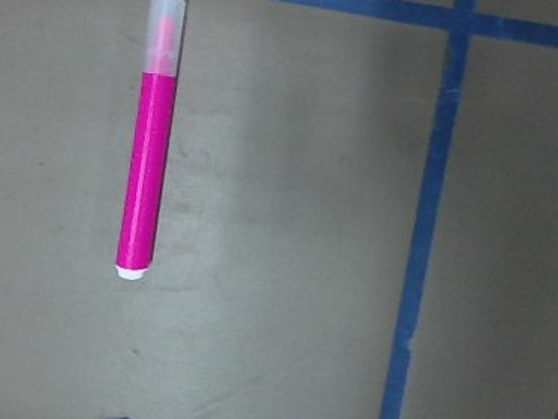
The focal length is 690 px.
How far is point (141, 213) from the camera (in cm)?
32.9
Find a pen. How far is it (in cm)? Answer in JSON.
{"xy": [148, 157], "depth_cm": 32.7}
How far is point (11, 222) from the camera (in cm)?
33.8
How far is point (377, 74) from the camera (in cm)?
32.6
